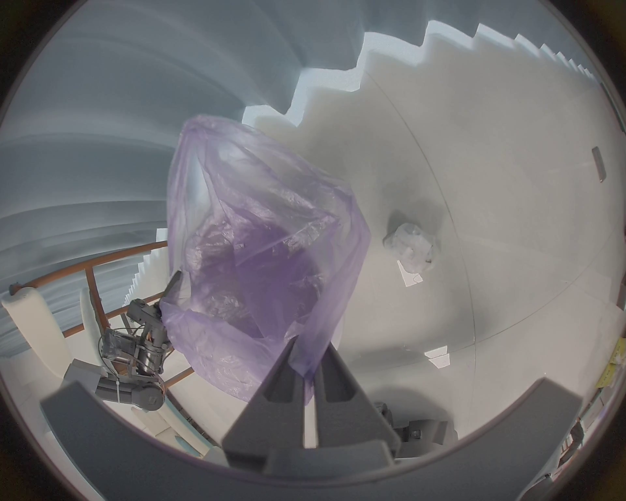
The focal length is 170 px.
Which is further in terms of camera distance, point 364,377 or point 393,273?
point 364,377

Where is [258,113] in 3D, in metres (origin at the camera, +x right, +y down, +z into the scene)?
(-0.144, -0.363, 0.360)

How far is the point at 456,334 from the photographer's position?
11.88 inches

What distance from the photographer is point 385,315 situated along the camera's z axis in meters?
0.360

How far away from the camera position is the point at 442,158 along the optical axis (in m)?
0.250

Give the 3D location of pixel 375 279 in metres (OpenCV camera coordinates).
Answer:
(0.137, 0.061, 0.353)

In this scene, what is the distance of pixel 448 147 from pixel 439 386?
0.616 m

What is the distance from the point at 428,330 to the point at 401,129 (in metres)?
0.443

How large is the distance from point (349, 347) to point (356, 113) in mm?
559

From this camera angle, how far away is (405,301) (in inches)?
13.29

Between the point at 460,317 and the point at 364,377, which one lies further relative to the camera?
the point at 364,377

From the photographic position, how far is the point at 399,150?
276mm

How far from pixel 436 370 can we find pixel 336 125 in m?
0.659

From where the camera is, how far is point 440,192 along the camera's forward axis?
26.6 cm

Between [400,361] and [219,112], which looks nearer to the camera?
[219,112]

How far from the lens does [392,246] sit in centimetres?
31.4

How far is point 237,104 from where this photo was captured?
12.67 inches

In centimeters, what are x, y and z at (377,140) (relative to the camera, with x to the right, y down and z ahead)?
(13.0, -22.0, 28.6)

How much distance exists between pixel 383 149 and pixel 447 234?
8.31 inches

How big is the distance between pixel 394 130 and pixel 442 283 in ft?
1.076

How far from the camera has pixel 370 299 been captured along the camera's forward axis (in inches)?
14.41
